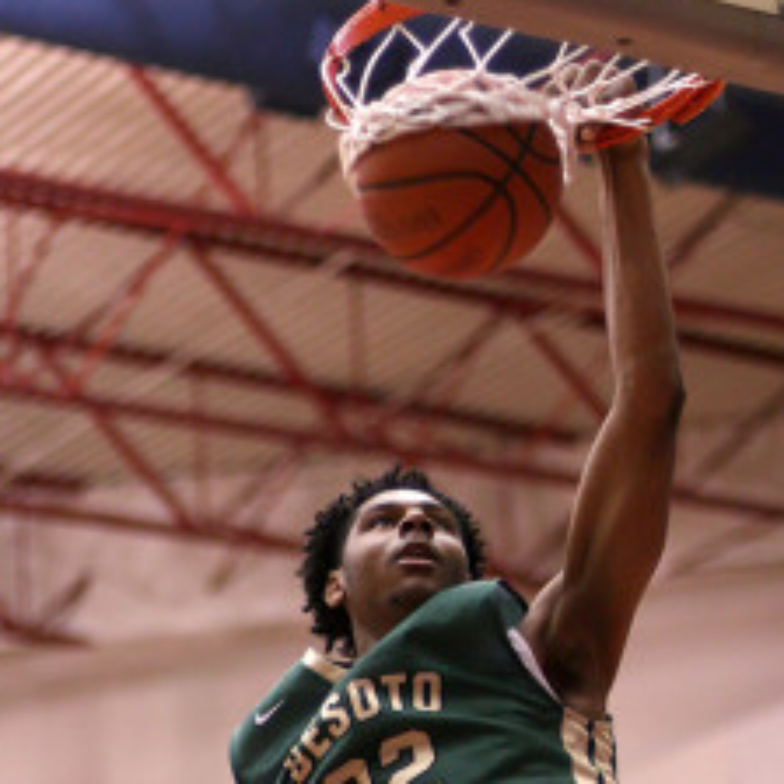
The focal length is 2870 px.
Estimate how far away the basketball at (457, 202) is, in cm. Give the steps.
Edges: (353, 190), (563, 190)
True size ≈ 27.6 cm
Apparent size = 563 − 353 = 210 px
Depth = focal length × true size / apparent size = 2870 × 27.6 / 210 = 377.2 cm
